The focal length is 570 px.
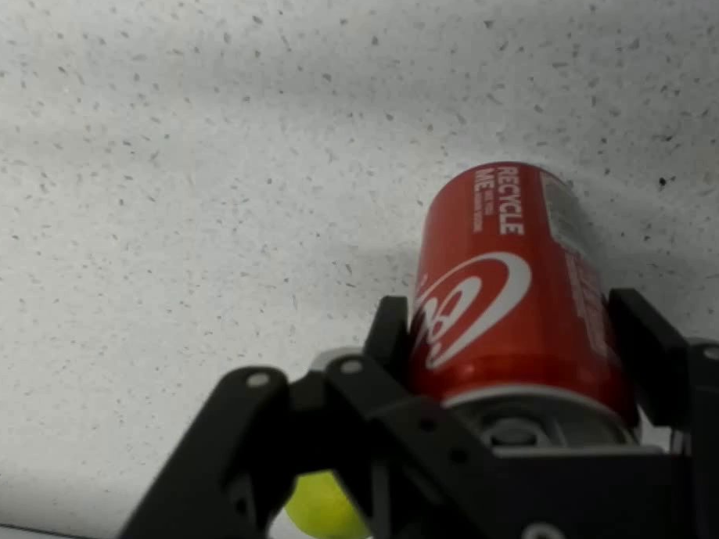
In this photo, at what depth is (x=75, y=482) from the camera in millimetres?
398

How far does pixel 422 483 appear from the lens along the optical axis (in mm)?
83

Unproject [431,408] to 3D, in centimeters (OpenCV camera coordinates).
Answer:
(1.2, 2.3, 9.6)

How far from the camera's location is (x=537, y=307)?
0.133m

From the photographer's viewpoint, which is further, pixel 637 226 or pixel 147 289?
pixel 147 289

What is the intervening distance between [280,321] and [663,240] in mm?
165

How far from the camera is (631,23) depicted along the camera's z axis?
16.1 cm

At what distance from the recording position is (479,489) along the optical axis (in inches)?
3.03

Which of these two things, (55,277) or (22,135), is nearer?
(22,135)

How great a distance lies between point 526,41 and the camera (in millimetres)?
171

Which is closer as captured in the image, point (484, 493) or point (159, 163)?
point (484, 493)

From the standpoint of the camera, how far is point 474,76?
181 mm

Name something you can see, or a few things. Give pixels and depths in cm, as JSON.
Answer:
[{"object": "red can", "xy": [501, 282], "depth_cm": 14.1}, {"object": "counter", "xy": [131, 259], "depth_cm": 26.3}]

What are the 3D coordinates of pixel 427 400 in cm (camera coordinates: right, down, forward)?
(1.2, 2.3, 9.8)

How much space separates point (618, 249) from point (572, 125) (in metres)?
0.053

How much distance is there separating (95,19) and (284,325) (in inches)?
5.55

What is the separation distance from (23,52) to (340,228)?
5.08 inches

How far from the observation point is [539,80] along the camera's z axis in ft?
0.580
